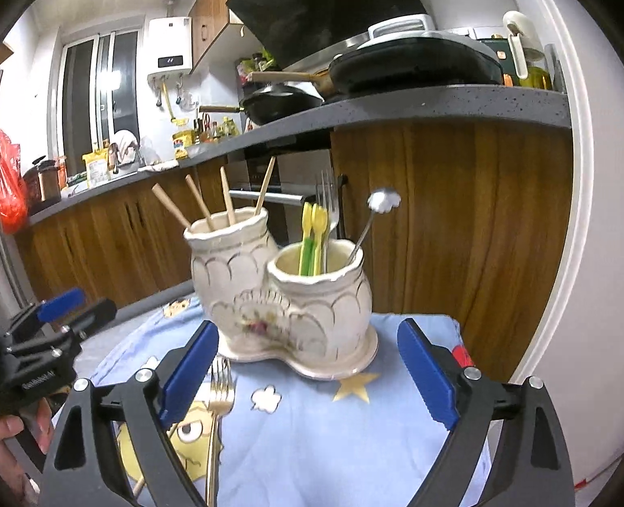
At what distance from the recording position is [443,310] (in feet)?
1.282

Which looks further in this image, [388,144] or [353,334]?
[388,144]

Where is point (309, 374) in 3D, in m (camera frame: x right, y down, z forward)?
(-0.002, 0.109, 0.206)

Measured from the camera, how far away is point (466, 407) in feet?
0.172

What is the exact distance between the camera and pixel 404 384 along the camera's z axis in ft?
0.655

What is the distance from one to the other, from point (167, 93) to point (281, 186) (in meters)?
1.586

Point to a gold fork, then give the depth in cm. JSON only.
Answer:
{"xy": [219, 401], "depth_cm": 20.2}

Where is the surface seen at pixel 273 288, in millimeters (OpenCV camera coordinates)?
(-31, 29, 200)

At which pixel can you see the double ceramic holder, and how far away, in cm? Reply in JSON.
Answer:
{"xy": [284, 299], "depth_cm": 19.2}

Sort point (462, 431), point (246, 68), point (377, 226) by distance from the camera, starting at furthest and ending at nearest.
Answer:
point (246, 68) → point (377, 226) → point (462, 431)

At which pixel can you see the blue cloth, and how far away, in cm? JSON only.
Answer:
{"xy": [349, 437], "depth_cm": 16.0}

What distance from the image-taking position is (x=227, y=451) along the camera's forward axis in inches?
5.94

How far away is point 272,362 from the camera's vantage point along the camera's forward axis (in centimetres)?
25.0

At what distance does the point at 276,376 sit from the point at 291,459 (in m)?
0.096

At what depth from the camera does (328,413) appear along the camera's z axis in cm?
18.6

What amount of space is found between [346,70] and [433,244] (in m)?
0.312

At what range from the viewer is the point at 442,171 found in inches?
12.46

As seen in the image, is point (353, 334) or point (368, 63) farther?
point (368, 63)

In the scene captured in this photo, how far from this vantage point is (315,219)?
0.754 ft

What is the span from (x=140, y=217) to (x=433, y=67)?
4.528 feet
